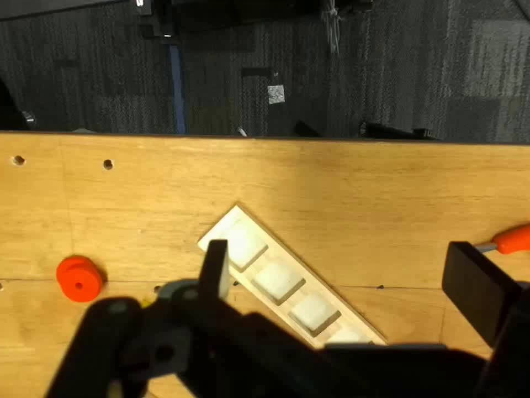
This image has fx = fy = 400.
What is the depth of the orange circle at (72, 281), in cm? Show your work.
Real size ≈ 3.9 cm
Endpoints: (60, 288), (96, 270)
Size in the image = √((96 − 60)² + (288 − 270)²) = 40 px
Depth = focal length × real size / size in the image = 400 × 3.9 / 40 = 39.0 cm
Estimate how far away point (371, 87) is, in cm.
120.7
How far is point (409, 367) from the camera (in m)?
0.089
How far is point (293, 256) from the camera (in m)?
0.384
